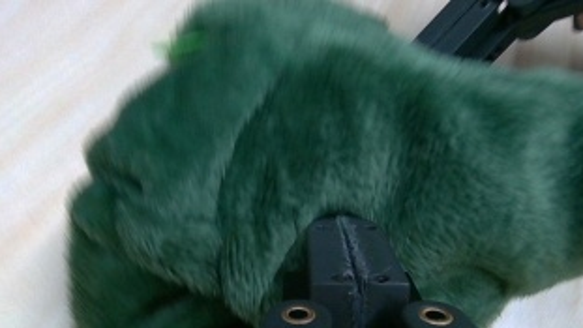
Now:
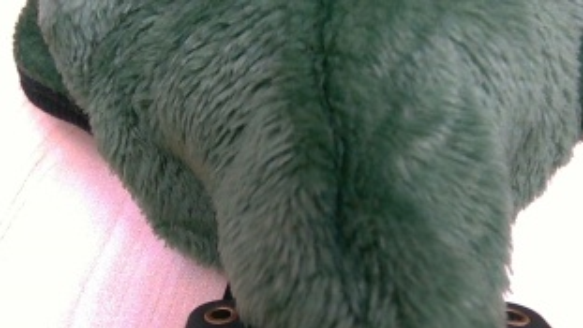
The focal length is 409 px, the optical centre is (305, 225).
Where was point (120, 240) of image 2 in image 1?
hidden
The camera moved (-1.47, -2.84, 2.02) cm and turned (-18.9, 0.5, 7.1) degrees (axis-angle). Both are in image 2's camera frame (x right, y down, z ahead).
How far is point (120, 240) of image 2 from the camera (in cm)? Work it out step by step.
Match in image 1: hidden, so can't triangulate
Depth ≈ 11.7 cm
